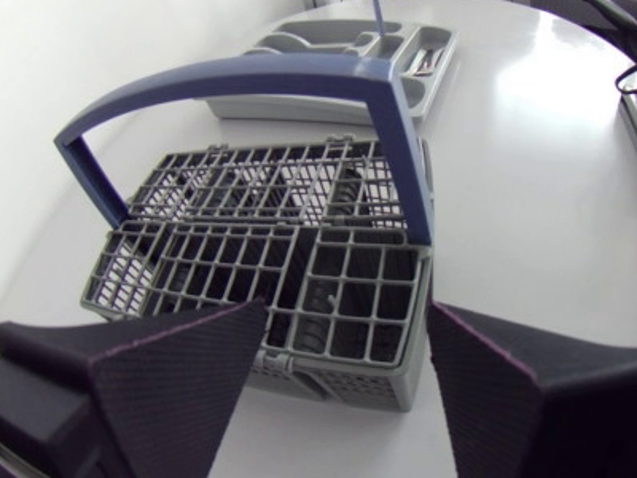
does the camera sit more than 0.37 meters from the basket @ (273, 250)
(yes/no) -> no
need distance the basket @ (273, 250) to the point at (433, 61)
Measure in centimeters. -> 46.7 centimeters
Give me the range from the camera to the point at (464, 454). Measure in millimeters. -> 69 millimeters
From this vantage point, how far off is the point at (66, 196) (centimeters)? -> 56.4 centimeters
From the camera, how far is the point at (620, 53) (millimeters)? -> 426 millimeters
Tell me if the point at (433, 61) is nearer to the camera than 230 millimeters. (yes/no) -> no
